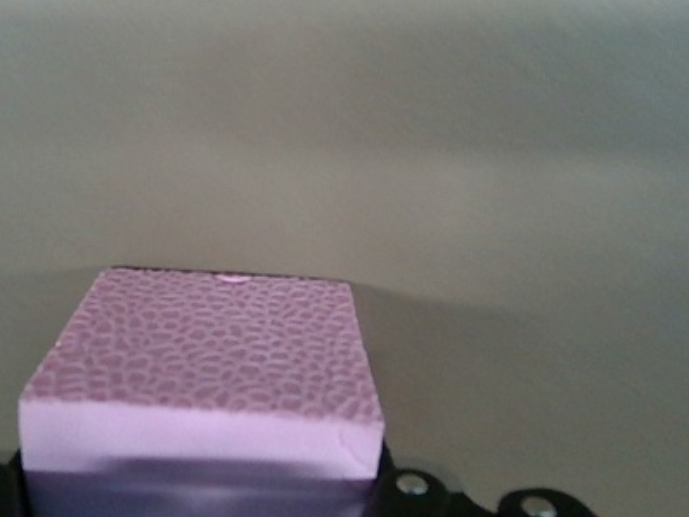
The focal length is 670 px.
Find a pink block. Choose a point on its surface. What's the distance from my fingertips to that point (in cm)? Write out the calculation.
Where the fingertips would meet: pixel (214, 440), depth ~ 16.4 cm
Pink block: pixel (175, 369), depth ~ 11.6 cm
Forward = object depth - fingertip depth = 11.6 - 16.4 = -4.8 cm
Right of the fingertips ~ -0.4 cm
Down from the fingertips ~ -3.1 cm
Total distance = sqrt(forward**2 + right**2 + down**2) = sqrt((-4.8)**2 + (-0.4)**2 + (-3.1)**2) = 5.7 cm
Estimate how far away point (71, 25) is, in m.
0.15
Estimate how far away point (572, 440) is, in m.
0.17
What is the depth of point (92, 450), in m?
0.11
